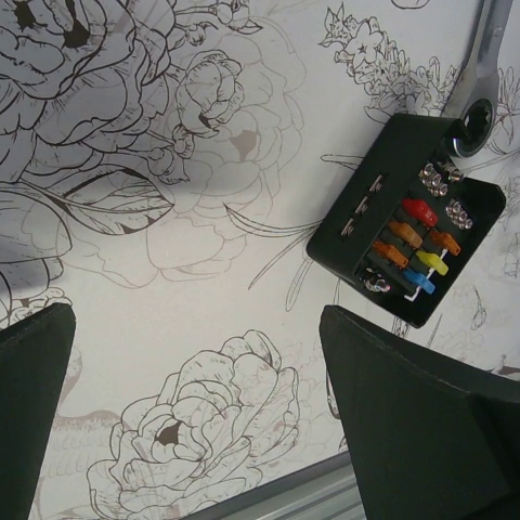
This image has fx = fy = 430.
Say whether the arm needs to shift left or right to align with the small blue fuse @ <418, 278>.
The small blue fuse @ <418, 278>? right.
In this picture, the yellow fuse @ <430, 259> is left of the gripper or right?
Confirmed: right.
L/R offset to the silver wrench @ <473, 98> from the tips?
Estimate: 0.154 m to the right.
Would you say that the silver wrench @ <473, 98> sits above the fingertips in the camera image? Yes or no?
Yes.
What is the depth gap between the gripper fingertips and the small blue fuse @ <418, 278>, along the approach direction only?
Something like 0.054 m.
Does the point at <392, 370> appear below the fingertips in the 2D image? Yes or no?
Yes.
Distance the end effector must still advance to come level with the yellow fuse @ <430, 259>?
Roughly 0.060 m ahead of the tips.
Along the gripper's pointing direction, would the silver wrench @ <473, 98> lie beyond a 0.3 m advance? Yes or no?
No.
